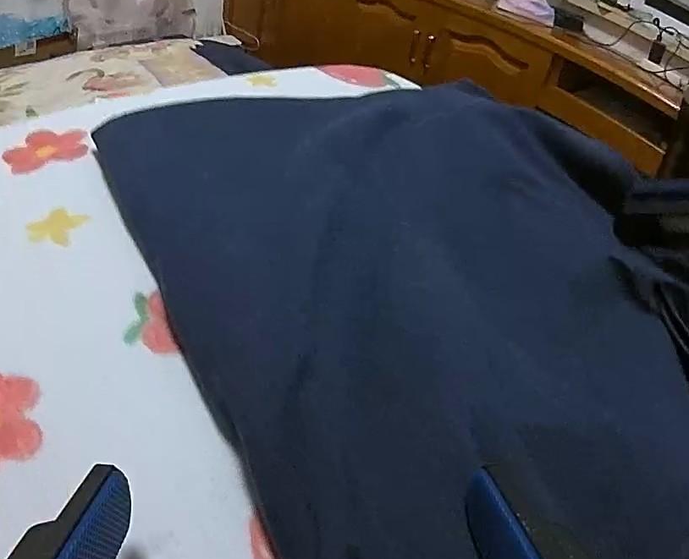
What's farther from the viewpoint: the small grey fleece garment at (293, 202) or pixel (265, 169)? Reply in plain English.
I'd need a view that shows the small grey fleece garment, and this one doesn't.
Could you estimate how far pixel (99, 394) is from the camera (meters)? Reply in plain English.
Close to 0.150m.
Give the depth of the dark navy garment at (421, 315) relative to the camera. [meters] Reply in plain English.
Somewhere near 0.160m.
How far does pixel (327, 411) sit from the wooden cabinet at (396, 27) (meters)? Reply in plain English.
That's roughly 1.484m.
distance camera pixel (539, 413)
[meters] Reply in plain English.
0.143m or so.
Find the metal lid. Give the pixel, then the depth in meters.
I can't find the metal lid in this picture.
